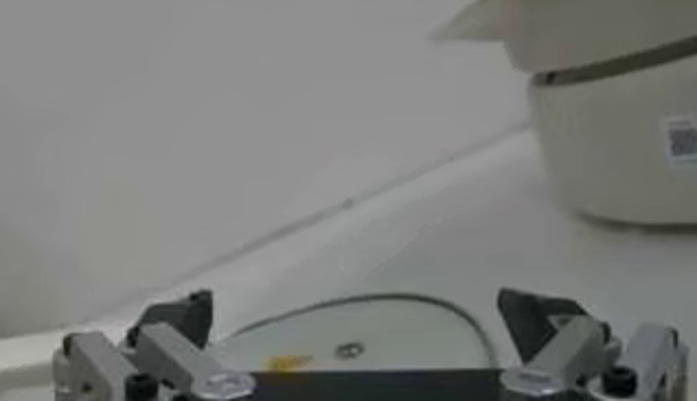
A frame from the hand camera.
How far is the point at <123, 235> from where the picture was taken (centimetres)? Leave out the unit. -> 72.2
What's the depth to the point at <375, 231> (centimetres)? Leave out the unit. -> 60.3
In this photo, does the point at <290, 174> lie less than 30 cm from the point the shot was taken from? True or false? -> False.
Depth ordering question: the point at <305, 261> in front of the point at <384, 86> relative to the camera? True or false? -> True.
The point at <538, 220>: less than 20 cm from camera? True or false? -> False.
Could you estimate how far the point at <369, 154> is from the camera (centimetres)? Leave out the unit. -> 73.3
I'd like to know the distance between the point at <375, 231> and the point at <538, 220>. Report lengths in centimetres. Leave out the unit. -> 17.0
